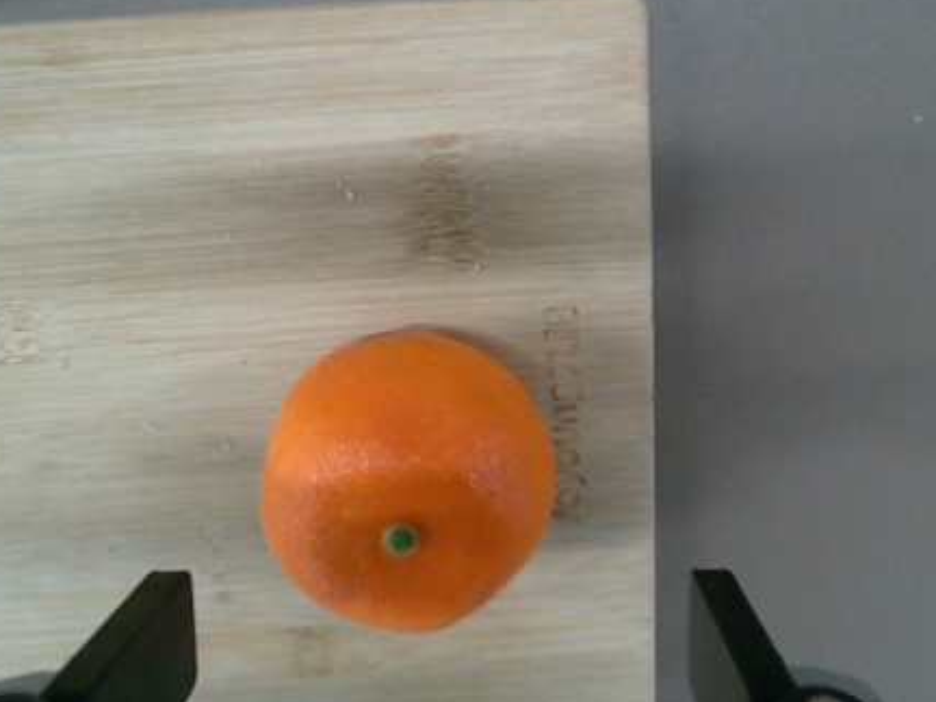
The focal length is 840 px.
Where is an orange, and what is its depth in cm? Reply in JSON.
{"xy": [410, 469], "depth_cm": 18.9}
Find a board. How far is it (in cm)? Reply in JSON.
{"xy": [87, 239], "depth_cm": 22.7}
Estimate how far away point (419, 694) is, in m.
0.271
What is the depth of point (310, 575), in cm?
19.7
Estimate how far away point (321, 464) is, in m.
0.192
